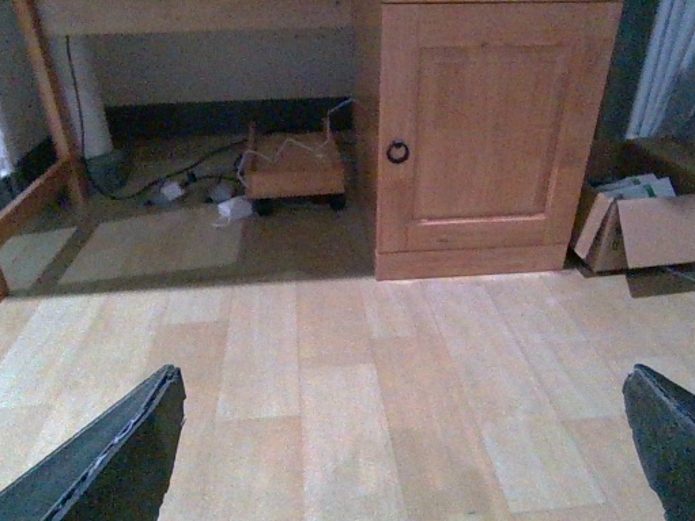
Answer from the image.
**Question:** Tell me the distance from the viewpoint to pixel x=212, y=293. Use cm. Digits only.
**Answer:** 111.8

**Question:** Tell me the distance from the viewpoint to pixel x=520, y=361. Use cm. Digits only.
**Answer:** 91.9

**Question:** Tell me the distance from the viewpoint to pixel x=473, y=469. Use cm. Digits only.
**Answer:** 73.0

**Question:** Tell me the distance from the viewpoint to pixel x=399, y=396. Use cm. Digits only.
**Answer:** 85.9

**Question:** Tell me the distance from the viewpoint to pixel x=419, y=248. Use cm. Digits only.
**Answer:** 111.4

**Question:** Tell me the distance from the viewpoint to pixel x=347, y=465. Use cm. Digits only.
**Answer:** 74.5

